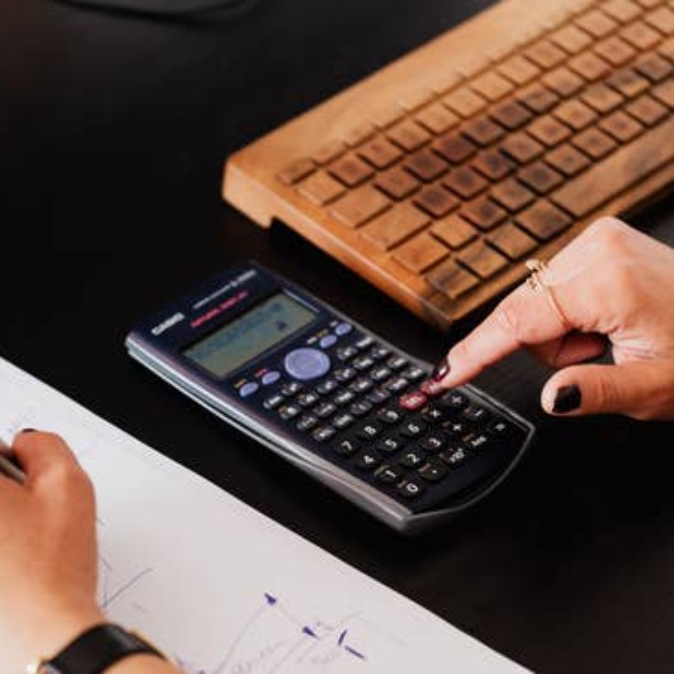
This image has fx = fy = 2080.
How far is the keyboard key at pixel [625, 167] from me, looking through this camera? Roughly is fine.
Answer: 35 in
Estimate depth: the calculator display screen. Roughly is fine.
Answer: 32 in
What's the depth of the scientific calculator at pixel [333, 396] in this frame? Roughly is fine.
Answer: 31 in
